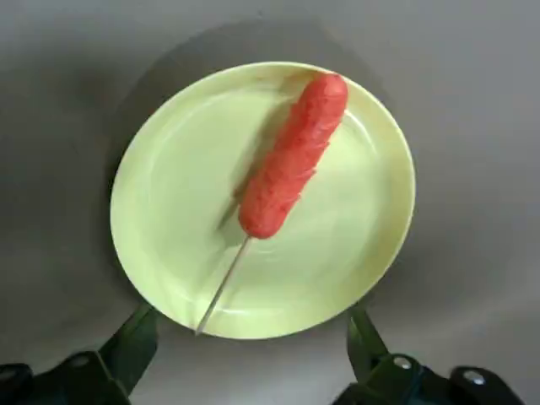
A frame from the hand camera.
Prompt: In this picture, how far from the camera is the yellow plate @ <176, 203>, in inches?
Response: 7.6 in

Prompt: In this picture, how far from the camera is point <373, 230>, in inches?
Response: 8.6 in

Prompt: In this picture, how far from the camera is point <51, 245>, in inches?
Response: 7.6 in

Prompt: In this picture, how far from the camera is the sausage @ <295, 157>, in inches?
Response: 6.6 in

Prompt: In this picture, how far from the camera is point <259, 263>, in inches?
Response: 8.7 in

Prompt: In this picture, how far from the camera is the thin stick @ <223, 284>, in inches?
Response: 8.6 in

